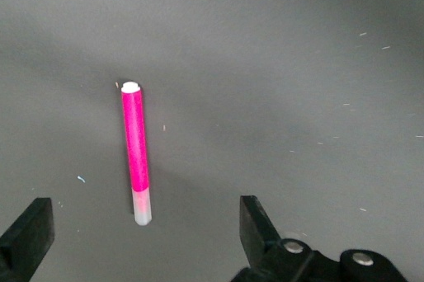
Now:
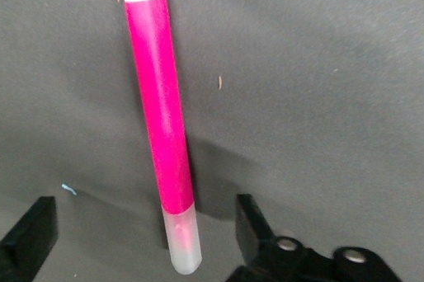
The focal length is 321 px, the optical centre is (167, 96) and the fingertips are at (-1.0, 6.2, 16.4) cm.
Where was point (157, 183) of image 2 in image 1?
[130, 176]
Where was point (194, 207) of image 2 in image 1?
[149, 187]
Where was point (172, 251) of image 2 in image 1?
[136, 213]
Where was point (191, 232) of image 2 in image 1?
[146, 201]
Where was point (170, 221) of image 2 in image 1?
[135, 196]
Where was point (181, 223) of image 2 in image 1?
[142, 196]
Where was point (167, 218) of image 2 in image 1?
[134, 194]
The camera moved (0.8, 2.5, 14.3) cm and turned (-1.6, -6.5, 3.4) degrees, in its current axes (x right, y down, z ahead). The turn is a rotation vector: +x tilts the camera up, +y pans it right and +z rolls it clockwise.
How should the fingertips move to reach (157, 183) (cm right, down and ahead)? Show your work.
Same point in image 1: (130, 176)
Lens distortion: small
Corrected for the turn = (130, 176) rotated by (1.6, 6.5, -3.4) degrees = (171, 167)
Shift in y = 167 - 183 = -16 px
Pixels from centre = 167 - 96 = 71 px
Depth = (focal length * move down - pixels from centre * move ahead) / shift = (321 * 2.5 - 71 * 14.3) / (-16) = (802.5 - 1015.3) / (-16) = -212.8 / (-16) = 13.3 cm
Right of the camera = (x - centre x) * depth / focal length = (157 - 167) * 13.3 / 321 = -0.4 cm
Down from the camera = (y - centre y) * depth / focal length = (183 - 96) * 13.3 / 321 = 3.6 cm
From the fingertips = (right, down, depth) - fingertips = (-0.4, 3.6, 13.3) - (-1.0, 6.2, 16.4) = (0.6, -2.6, -3.1) cm
Between the fingers? no
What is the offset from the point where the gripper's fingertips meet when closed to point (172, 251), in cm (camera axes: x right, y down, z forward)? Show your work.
Same point in image 1: (136, 213)
Lens distortion: small
Corrected for the turn = (136, 213) rotated by (1.6, 6.5, -3.4) degrees = (179, 203)
Shift in y = 203 - 251 = -48 px
Pixels from centre = 203 - 96 = 107 px
Depth = (focal length * move down - pixels from centre * move ahead) / shift = (321 * 2.5 - 107 * 14.3) / (-48) = (802.5 - 1530.1) / (-48) = -727.6 / (-48) = 15.2 cm
Right of the camera = (x - centre x) * depth / focal length = (172 - 167) * 15.2 / 321 = 0.2 cm
Down from the camera = (y - centre y) * depth / focal length = (251 - 96) * 15.2 / 321 = 7.3 cm
From the fingertips = (right, down, depth) - fingertips = (0.2, 7.3, 15.2) - (-1.0, 6.2, 16.4) = (1.2, 1.1, -1.2) cm
Between the fingers? maybe
